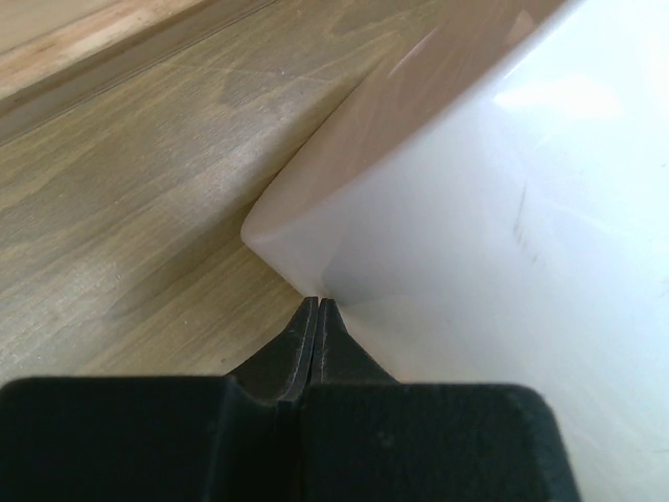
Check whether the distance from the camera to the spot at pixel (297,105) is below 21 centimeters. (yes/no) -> No.
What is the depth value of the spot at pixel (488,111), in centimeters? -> 9.4
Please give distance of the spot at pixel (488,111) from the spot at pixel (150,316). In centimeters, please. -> 23.0
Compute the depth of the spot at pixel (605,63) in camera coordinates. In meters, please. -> 0.086
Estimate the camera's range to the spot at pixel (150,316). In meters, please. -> 0.253
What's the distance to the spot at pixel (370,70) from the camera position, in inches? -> 12.8
